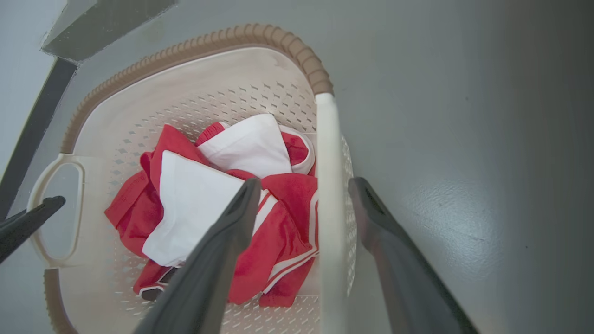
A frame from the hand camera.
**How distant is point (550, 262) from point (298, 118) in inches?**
9.2

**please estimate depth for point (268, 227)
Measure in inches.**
8.0

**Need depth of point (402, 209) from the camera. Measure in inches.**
8.9

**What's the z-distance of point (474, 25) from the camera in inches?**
8.5

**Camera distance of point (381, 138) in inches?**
9.5

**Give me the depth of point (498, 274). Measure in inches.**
7.4

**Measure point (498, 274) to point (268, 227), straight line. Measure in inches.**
7.9

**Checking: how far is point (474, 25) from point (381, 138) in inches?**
5.5

